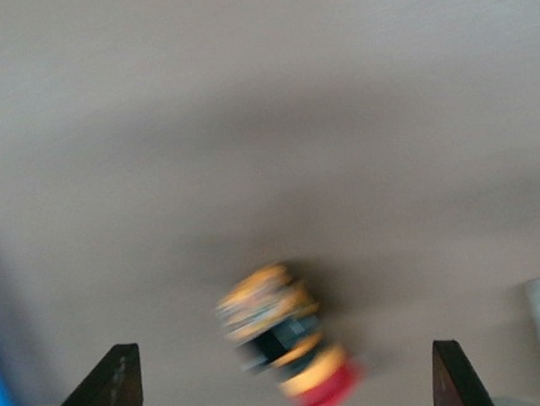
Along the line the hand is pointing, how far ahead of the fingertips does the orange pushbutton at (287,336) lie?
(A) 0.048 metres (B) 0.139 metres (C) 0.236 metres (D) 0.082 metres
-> (D)
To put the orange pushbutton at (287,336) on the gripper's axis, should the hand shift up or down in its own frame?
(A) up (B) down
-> (B)
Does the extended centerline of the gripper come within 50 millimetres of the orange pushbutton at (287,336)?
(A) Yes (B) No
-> (A)
